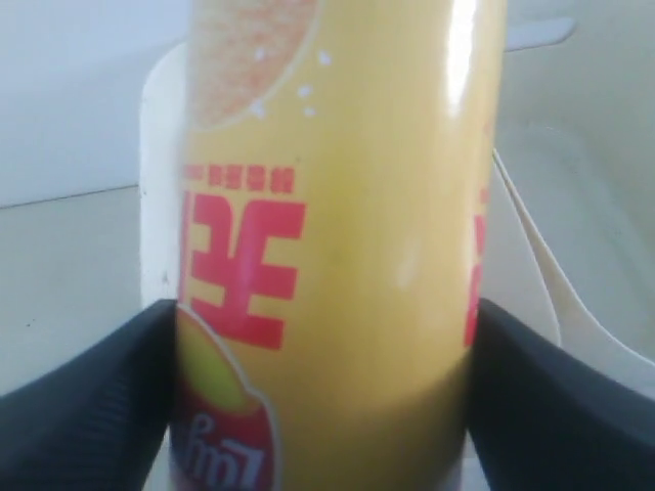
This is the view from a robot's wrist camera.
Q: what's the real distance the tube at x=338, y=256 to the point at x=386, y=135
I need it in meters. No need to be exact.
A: Around 0.02 m, point to point.
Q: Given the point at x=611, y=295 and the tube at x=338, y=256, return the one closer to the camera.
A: Pretty sure it's the tube at x=338, y=256.
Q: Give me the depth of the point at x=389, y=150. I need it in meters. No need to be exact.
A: It's 0.08 m away.
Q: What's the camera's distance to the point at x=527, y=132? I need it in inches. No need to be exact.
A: Around 17 in.
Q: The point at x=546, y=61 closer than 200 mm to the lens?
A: no
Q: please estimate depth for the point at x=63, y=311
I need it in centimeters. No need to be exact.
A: Its depth is about 38 cm.
